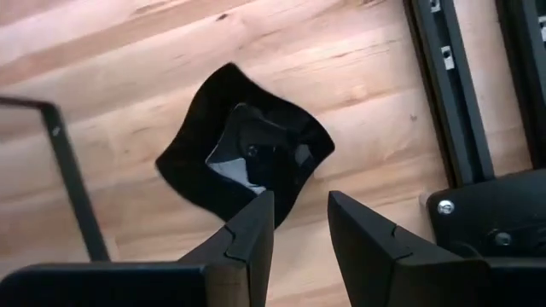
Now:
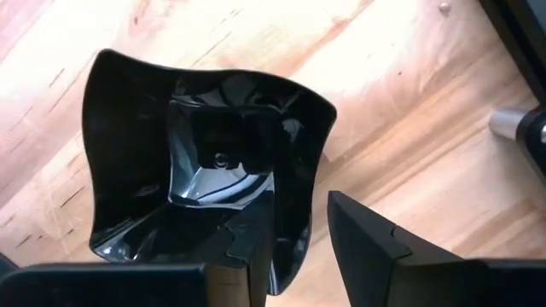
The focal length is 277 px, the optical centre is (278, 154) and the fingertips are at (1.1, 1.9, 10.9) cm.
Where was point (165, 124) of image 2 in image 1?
[228, 115]
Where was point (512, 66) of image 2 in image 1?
[441, 167]
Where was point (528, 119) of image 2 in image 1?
[434, 194]
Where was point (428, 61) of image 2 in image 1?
[394, 143]
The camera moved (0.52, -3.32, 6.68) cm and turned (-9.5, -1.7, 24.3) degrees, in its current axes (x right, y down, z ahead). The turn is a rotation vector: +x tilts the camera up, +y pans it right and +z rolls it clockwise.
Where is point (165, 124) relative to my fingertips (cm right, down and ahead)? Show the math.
Same point in image 1: (228, 115)
Lens distortion: small
With the camera's turn undone = (228, 115) rotated by (9.5, 1.7, -24.3) degrees = (213, 92)
Shift in x = 213 - 165 = 48 px
Pixels from centre = 213 - 278 = -65 px
Depth = (focal length * move right - pixels from centre * move ahead) / shift = (277 * 0.52 - (-65) * 6.68) / 48 = (144.04 - (-434.2)) / 48 = 578.24 / 48 = 12.0 cm
Right of the camera = (x - centre x) * depth / focal length = (165 - 278) * 12.0 / 277 = -4.9 cm
Down from the camera = (y - centre y) * depth / focal length = (124 - 154) * 12.0 / 277 = -1.3 cm
From the fingertips = (right, down, depth) - fingertips = (-4.9, -1.3, 12.0) - (1.1, 1.9, 10.9) = (-6.0, -3.2, 1.1) cm
Between the fingers? no
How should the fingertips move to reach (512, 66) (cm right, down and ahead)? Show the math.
Same point in image 1: (441, 167)
Lens distortion: small
With the camera's turn undone = (441, 167) rotated by (9.5, 1.7, -24.3) degrees = (437, 49)
Shift in x = 437 - 512 = -75 px
Pixels from centre = 437 - 278 = 159 px
Depth = (focal length * move right - pixels from centre * move ahead) / shift = (277 * 0.52 - 159 * 6.68) / (-75) = (144.04 - 1062.12) / (-75) = -918.08 / (-75) = 12.2 cm
Right of the camera ~ 10.5 cm
Down from the camera ~ -3.9 cm
From the fingertips = (right, down, depth) - fingertips = (10.5, -3.9, 12.2) - (1.1, 1.9, 10.9) = (9.4, -5.8, 1.3) cm
Between the fingers? no
